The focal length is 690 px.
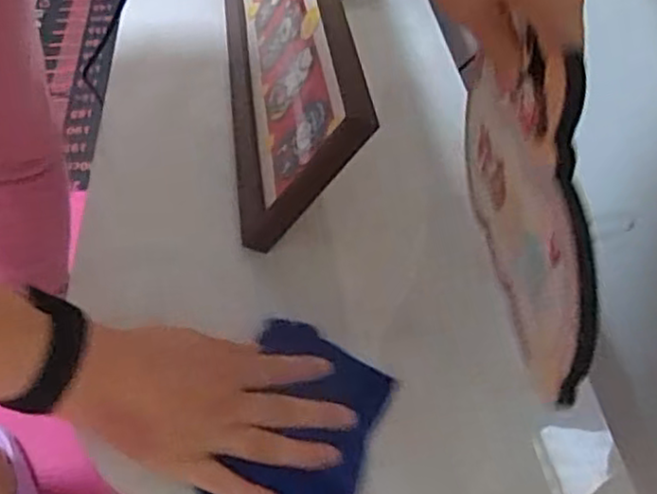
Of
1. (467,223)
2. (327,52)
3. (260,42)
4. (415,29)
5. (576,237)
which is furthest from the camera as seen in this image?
(415,29)

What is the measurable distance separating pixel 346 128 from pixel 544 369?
0.652 feet

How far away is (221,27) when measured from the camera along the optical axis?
29.35 inches

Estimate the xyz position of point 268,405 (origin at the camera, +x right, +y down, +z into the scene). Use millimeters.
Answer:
(-39, 97, 437)

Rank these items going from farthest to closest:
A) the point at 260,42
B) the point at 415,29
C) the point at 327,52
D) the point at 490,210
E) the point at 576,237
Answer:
the point at 415,29
the point at 260,42
the point at 327,52
the point at 490,210
the point at 576,237

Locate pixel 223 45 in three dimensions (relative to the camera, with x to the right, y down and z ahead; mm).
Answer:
(-116, -224, 737)

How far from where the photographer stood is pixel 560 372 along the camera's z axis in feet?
1.097

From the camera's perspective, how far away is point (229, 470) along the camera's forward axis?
1.359 feet

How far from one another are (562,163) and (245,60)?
0.434 meters

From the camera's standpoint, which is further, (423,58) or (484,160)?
(423,58)

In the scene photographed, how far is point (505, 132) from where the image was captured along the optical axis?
0.401 meters

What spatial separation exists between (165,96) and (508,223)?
42.5 centimetres

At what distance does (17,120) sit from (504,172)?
39.4cm

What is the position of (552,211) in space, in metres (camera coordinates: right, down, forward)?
(0.102, -0.018, 0.332)

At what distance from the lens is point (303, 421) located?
435mm

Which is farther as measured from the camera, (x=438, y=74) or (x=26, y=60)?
(x=438, y=74)

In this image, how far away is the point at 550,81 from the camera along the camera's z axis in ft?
1.050

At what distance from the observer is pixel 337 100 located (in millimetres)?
502

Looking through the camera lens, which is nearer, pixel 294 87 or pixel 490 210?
pixel 490 210

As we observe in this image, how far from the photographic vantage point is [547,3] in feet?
1.049

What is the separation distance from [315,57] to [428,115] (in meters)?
0.167

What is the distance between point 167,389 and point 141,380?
17 millimetres

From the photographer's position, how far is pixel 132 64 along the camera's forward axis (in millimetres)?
715
